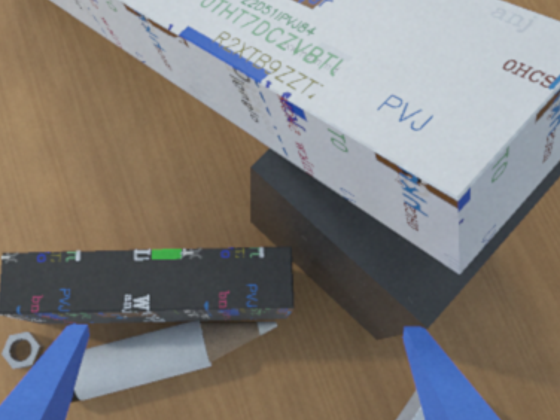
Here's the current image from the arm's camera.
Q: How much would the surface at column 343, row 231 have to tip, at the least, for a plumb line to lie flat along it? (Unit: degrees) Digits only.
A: 90
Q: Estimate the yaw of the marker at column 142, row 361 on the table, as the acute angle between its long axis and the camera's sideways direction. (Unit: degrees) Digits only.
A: 15
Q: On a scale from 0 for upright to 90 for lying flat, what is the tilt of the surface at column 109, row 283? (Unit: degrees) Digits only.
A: 90
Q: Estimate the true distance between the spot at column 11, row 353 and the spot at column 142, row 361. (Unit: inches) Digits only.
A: 2
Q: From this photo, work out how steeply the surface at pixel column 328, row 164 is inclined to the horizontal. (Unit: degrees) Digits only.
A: 90
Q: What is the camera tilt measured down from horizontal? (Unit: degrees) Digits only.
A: 75
